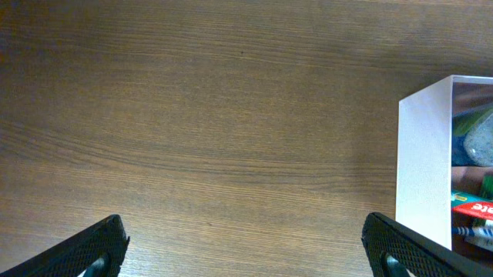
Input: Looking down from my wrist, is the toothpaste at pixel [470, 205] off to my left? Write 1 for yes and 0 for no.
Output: 0
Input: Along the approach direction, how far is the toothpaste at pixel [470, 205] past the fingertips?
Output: 0.154 m more.
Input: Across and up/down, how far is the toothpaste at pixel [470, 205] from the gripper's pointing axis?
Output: You'd move 0.258 m to the right and 0.122 m down.
